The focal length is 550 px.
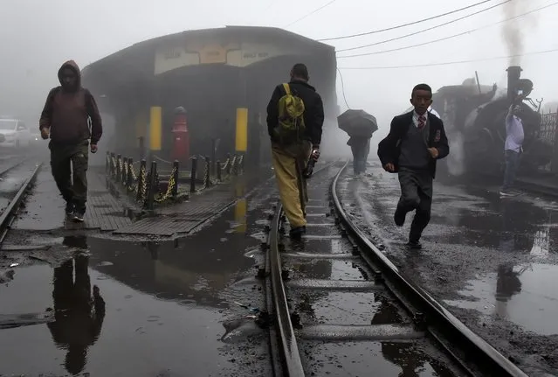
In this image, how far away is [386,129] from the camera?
163 ft

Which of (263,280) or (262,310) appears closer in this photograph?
(262,310)

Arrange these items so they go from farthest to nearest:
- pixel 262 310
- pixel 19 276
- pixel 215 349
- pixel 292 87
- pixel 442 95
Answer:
pixel 442 95 > pixel 292 87 > pixel 19 276 > pixel 262 310 > pixel 215 349

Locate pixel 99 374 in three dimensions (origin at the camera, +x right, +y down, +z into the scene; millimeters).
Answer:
(-934, 966, 2844)

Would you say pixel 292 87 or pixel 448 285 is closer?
pixel 448 285

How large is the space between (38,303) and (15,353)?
3.10ft

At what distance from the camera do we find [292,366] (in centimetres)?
278

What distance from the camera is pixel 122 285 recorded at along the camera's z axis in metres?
4.53

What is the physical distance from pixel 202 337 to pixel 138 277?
1543 millimetres

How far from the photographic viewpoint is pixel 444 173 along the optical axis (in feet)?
64.6

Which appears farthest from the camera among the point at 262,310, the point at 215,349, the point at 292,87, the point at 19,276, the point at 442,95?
the point at 442,95

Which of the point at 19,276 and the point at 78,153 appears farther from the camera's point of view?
the point at 78,153

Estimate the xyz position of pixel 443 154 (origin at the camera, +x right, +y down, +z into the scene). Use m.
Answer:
(1.82, -0.38, 6.07)

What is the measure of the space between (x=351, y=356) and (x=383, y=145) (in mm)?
3534

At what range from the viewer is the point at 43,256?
5344 millimetres

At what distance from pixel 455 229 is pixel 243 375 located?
572 centimetres

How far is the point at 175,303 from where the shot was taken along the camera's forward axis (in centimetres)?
409

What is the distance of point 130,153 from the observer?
25375mm

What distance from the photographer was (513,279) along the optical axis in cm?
516

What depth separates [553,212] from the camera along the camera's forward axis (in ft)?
32.3

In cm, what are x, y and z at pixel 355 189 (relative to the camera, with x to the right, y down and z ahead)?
(189, 2, 1348)

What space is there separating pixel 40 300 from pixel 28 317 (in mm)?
394

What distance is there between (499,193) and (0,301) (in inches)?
444
